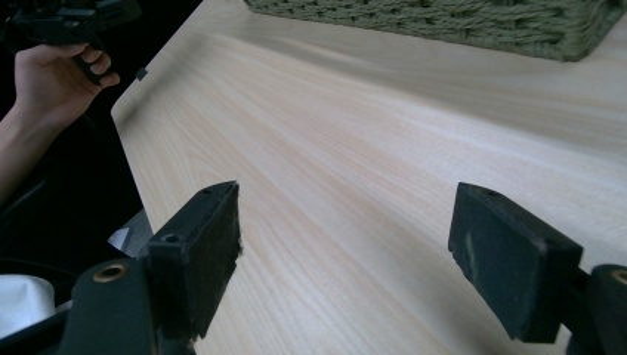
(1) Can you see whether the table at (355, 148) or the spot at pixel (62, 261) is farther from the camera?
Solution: The spot at pixel (62, 261)
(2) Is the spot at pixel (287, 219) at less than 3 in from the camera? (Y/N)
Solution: N
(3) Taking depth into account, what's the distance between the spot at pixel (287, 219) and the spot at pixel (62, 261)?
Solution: 20 in
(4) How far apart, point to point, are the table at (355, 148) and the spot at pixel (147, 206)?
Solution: 9 in
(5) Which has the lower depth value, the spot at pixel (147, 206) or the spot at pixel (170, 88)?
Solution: The spot at pixel (147, 206)
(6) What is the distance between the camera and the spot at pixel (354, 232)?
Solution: 7 in
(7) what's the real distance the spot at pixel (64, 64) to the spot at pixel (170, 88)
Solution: 5 in
